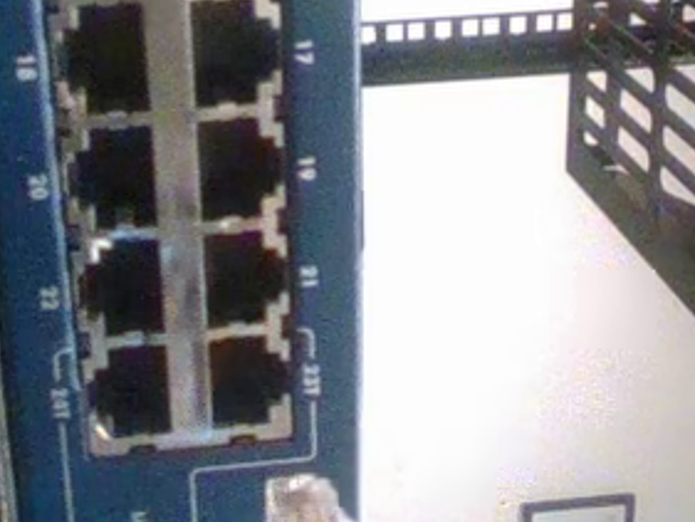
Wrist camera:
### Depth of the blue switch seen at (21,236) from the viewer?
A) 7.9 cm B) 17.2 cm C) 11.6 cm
B

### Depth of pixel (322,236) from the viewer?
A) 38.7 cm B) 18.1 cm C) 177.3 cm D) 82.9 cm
B

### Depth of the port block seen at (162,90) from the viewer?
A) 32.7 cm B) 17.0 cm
B

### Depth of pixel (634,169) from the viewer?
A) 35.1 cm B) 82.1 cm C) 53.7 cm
C

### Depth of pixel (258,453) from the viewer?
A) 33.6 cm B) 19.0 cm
B

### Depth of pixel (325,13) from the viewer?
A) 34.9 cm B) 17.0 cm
B

